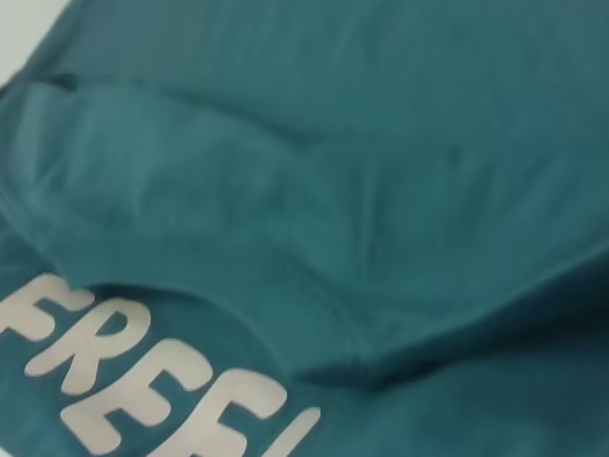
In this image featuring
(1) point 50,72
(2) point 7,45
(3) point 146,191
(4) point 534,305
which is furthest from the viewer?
(2) point 7,45

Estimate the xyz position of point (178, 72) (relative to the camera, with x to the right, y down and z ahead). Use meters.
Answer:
(-0.062, -0.077, 0.484)

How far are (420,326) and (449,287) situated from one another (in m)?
0.016

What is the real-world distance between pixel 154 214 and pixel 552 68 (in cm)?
18.2

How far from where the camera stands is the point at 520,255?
29.4cm

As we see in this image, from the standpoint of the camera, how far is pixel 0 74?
659 millimetres

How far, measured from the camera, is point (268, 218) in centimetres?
37.8

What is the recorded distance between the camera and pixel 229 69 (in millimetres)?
458

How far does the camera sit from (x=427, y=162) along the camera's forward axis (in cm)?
34.0

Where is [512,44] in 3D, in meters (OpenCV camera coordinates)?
(0.073, -0.065, 0.348)

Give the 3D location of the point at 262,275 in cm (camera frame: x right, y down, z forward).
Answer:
(-1.6, 1.7, 36.3)

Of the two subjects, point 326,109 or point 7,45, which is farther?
point 7,45

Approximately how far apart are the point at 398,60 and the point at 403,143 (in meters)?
0.046

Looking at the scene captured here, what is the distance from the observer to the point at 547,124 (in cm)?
31.7

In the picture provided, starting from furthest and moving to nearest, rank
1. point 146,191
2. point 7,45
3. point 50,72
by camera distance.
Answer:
point 7,45, point 50,72, point 146,191

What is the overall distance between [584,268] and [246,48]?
0.235m

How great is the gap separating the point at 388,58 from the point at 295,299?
108 millimetres

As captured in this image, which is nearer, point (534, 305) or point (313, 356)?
point (534, 305)

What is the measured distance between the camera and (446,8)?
0.381 m

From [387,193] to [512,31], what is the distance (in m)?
0.073

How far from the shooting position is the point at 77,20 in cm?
58.4

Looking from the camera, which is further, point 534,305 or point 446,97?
point 446,97

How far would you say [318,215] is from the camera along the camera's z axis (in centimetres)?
35.9
